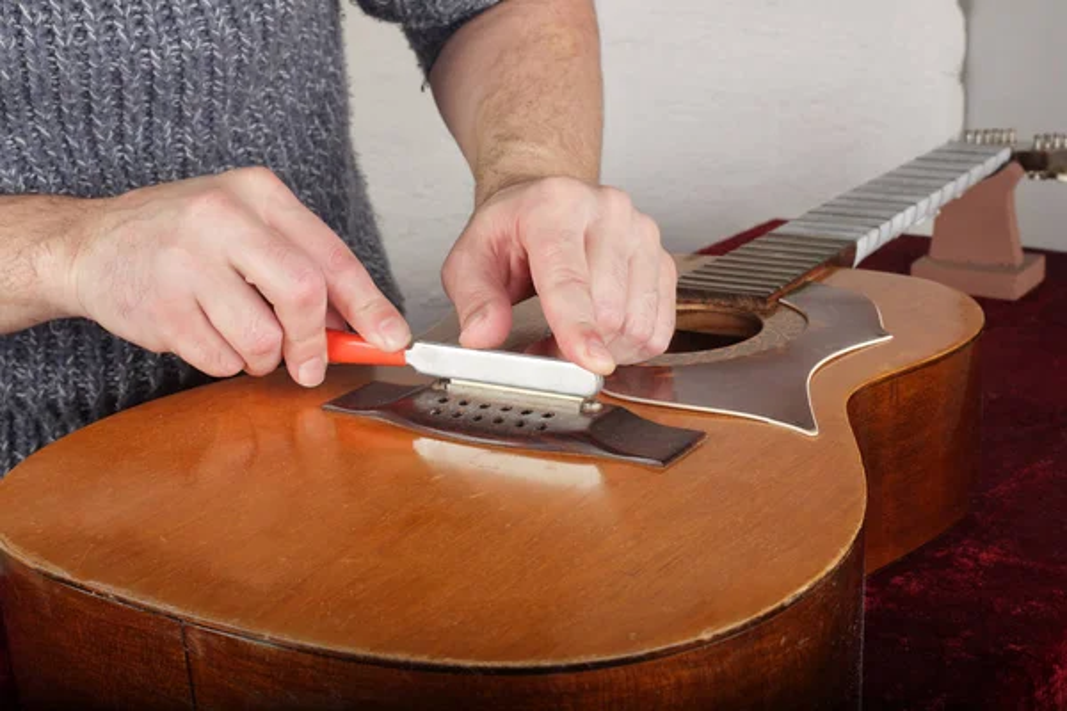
(1) Which is at less depth: the fretboard @ 845,226 or the guitar bridge @ 520,420?
Solution: the guitar bridge
(2) am i right that pixel 628,591 is further from camera than pixel 114,468
Solution: nope
(3) How much larger is the depth of the pickguard @ 763,368 than that of pixel 737,587? Use cm.
Solution: ~23.4 cm
(4) In this picture, how far from the camera is pixel 669,400? Use cm.
Solution: ~99.8 cm
